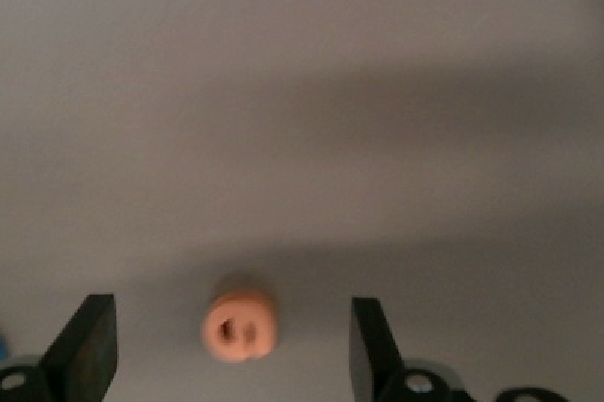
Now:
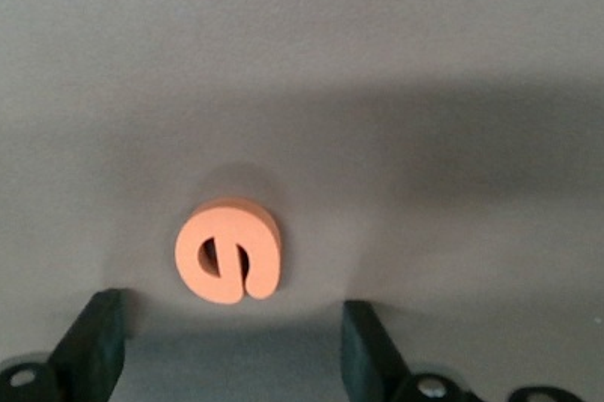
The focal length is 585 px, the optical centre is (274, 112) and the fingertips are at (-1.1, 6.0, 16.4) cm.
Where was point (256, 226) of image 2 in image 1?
[258, 308]
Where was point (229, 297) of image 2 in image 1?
[242, 358]
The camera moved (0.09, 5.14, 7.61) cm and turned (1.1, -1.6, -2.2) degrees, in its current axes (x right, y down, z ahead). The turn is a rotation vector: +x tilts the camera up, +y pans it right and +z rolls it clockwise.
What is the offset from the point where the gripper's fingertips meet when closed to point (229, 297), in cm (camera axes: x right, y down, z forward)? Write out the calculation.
In image 1: (242, 358)
Lens distortion: small
With the camera's turn undone = (242, 358) rotated by (-1.1, 1.6, 2.2) degrees = (248, 370)
Shift in y = 370 - 297 = 73 px
Pixels from centre = 370 - 112 = 258 px
Depth = (focal length · move down - pixels from centre · move ahead) / shift = (585 · 5.14 - 258 · 7.61) / 73 = (3006.9 - 1963.38) / 73 = 1043.52 / 73 = 14.3 cm
Right of the camera = (x - centre x) · depth / focal length = (229 - 274) · 14.3 / 585 = -1.1 cm
Down from the camera = (y - centre y) · depth / focal length = (297 - 112) · 14.3 / 585 = 4.5 cm
Offset = (right, down, depth) - fingertips = (-1.1, 4.5, 14.3) - (-1.1, 6.0, 16.4) = (0.0, -1.5, -2.1) cm
Between the fingers? maybe
